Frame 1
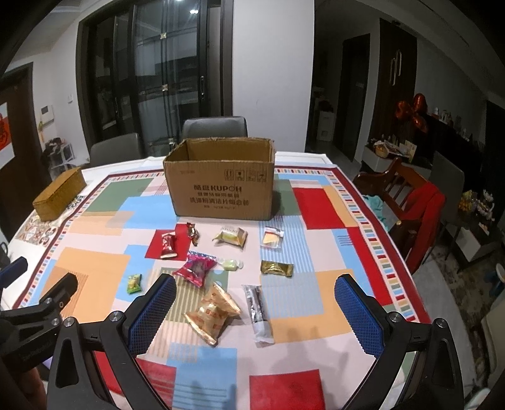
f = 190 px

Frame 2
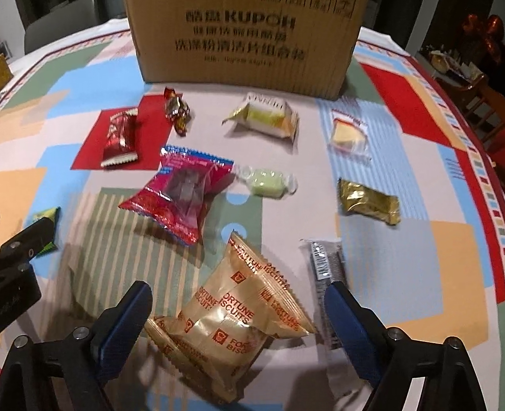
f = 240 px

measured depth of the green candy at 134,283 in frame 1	29.3 cm
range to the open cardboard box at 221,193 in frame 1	40.5 cm
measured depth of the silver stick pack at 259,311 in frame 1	27.0 cm
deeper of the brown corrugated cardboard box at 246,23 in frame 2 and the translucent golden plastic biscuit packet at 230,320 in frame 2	the brown corrugated cardboard box
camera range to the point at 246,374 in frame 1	20.3 cm
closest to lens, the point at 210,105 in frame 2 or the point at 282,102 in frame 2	the point at 282,102 in frame 2
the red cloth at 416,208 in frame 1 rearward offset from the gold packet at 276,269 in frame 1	21.6 cm
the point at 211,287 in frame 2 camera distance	11.2 cm
